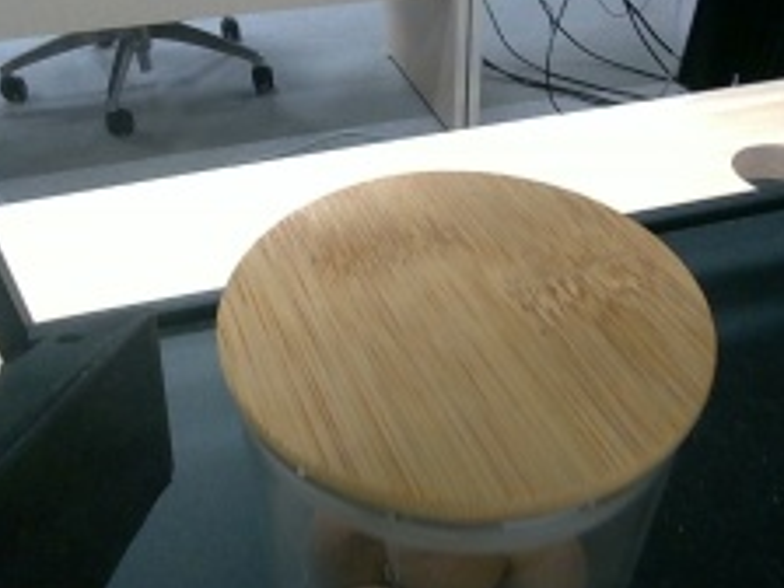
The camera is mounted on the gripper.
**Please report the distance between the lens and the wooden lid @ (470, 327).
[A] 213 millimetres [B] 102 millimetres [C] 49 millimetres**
B

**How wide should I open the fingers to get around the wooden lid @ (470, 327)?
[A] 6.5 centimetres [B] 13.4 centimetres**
A

